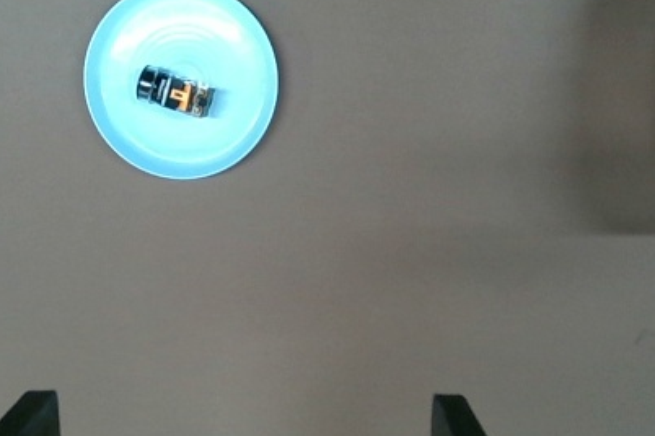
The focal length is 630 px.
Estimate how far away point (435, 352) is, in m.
0.646
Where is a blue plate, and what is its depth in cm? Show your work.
Pixel: (184, 28)
Opposite edges: (85, 79), (277, 79)
Span in the image = 277 − 85 = 192 px
Real span ≈ 18.3 cm
Depth = focal length × real span / span in the image = 630 × 18.3 / 192 = 60.0 cm
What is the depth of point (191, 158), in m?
0.617
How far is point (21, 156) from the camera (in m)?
0.632
